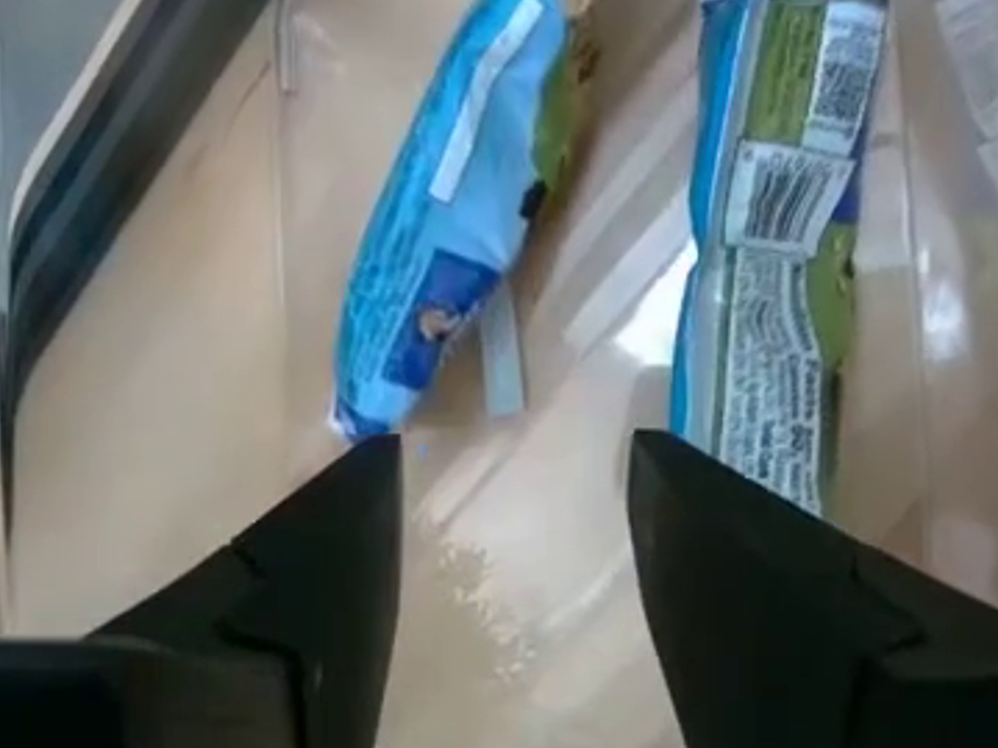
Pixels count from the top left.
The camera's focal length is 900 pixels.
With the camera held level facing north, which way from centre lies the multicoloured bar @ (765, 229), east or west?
east
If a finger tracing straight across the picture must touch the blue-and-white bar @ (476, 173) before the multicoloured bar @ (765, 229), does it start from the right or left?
left
